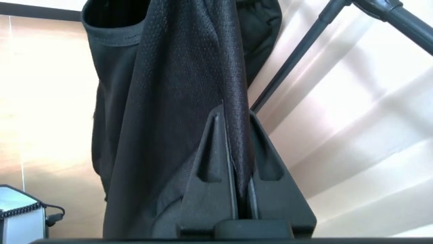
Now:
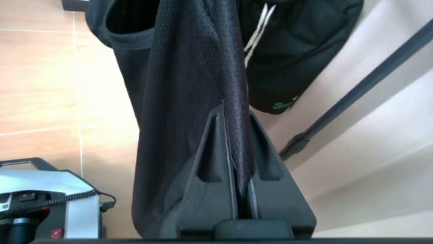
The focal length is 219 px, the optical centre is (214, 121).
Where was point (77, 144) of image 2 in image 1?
[18, 158]
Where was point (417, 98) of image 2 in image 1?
[325, 93]
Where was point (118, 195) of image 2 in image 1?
[66, 207]
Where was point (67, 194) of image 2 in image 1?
[4, 210]
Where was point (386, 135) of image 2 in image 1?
[309, 126]
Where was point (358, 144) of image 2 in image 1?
[290, 135]
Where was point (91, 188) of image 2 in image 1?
[35, 201]
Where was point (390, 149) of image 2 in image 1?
[312, 137]
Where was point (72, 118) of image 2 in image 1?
[11, 131]
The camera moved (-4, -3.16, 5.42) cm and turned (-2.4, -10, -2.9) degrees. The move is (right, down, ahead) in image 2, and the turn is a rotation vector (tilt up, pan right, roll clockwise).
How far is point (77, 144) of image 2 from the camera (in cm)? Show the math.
In image 1: (18, 158)
Lens distortion: small
Without the rotation = (18, 158) rotated by (2.4, 10, 2.9) degrees = (78, 137)
Parallax in y = 137 - 144 = -7 px, too small to triangulate
Depth ~ 106.2 cm
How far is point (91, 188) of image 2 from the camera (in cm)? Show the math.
In image 1: (35, 201)
Lens distortion: small
Without the rotation = (35, 201) rotated by (2.4, 10, 2.9) degrees = (90, 175)
Parallax in y = 175 - 188 = -13 px
Pixels from centre = 175 - 121 = 54 px
Depth = (focal length * move down - pixels from centre * move ahead) / parallax = (219 * (-3.16) - 54 * 5.42) / (-13) = (-692.04 - 292.68) / (-13) = -984.72 / (-13) = 75.7 cm
